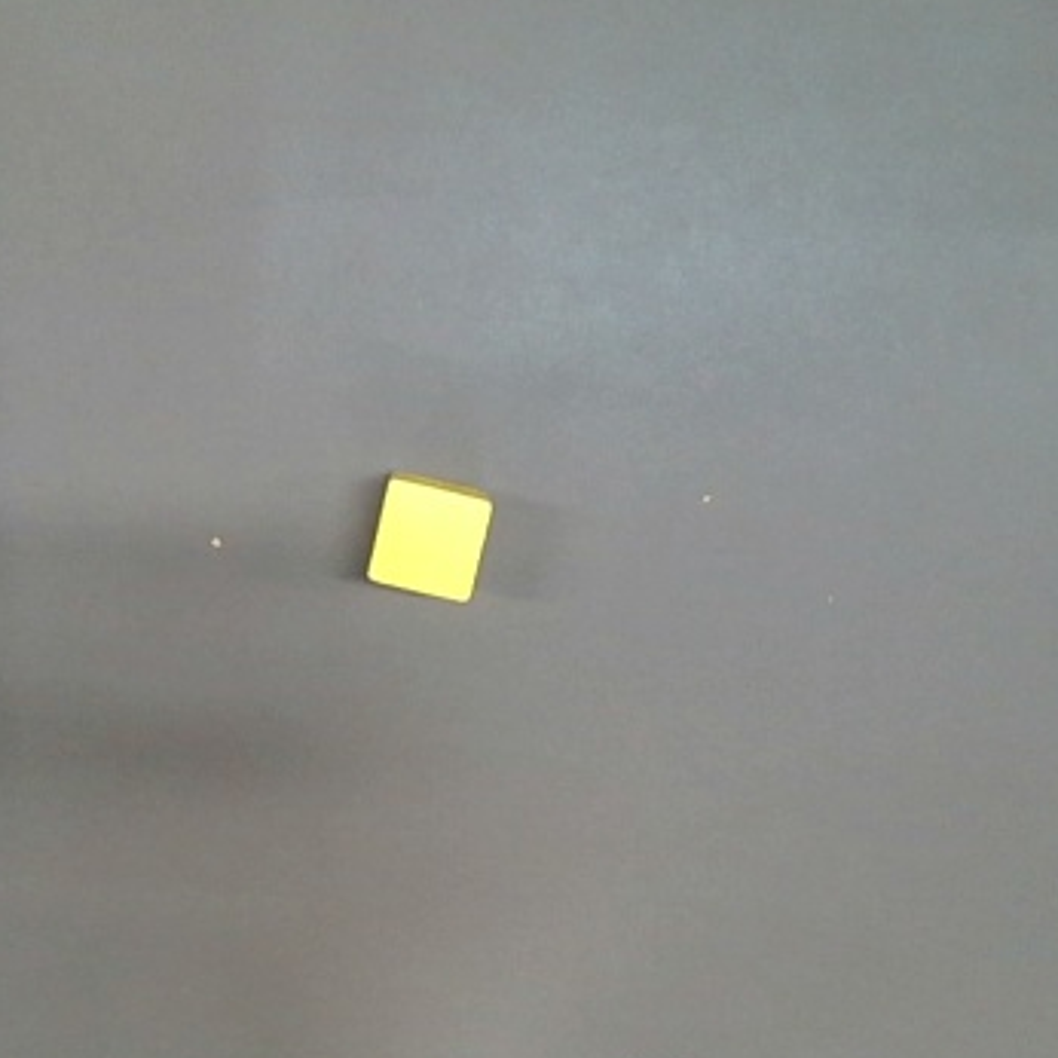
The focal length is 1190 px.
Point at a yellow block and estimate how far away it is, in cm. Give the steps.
Location: (429, 542)
Endpoints: (418, 590), (443, 483)
Span in pixels = sqrt((443 - 418)^2 + (590 - 483)^2) = 110 px
Physical span ≈ 5.1 cm
Distance from the camera = focal length * physical span / span in pixels = 1190 * 5.1 / 110 = 55.2 cm
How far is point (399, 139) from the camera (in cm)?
55.2
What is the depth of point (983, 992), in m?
0.640
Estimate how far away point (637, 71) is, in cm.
53.9
